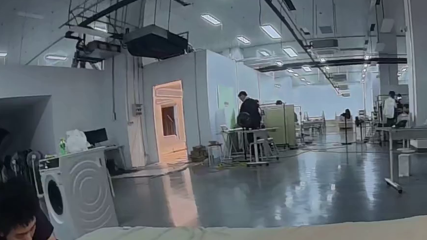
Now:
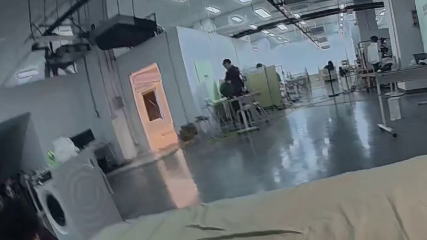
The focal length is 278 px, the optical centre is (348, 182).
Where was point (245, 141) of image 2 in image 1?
[253, 174]
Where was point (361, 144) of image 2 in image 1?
[366, 195]
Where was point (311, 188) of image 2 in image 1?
[310, 232]
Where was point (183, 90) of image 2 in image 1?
[201, 112]
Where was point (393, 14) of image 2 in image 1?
[414, 71]
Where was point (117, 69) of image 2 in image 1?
[142, 77]
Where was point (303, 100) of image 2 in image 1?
[316, 144]
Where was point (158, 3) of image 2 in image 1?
[193, 23]
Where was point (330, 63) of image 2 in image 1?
[347, 112]
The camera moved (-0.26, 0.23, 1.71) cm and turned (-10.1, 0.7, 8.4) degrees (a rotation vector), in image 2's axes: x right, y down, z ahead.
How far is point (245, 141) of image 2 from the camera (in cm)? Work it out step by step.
Same point in image 1: (253, 174)
Lens distortion: too large to triangulate
Estimated depth ≈ 459.4 cm
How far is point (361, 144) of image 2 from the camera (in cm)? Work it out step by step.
Same point in image 1: (366, 195)
Lens distortion: small
With the camera's turn undone = (366, 195) rotated by (10.1, -0.7, -8.4) degrees = (361, 143)
Disparity in y = 143 − 144 = -1 px, too small to triangulate
Estimated depth ≈ 309.3 cm
